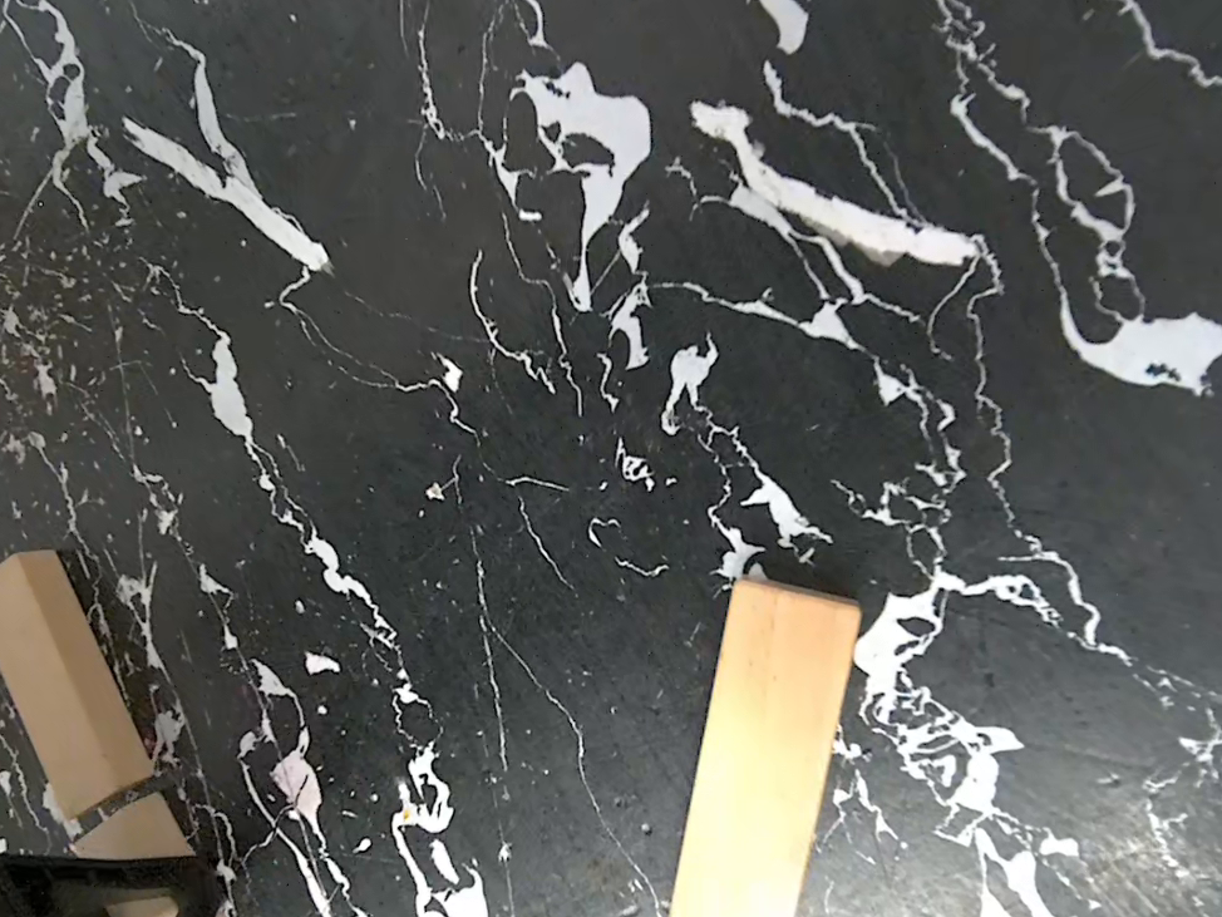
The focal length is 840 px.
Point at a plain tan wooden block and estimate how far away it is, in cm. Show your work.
Position in the image: (784, 661)
Edges: (696, 773), (822, 798)
Span in pixels = √((822 − 696)² + (798 − 773)²) = 128 px
Physical span ≈ 2.9 cm
Depth = focal length × physical span ÷ span in pixels = 840 × 2.9 ÷ 128 = 19.0 cm
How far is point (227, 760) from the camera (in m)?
0.260
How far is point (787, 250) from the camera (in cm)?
20.3
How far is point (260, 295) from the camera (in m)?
0.244
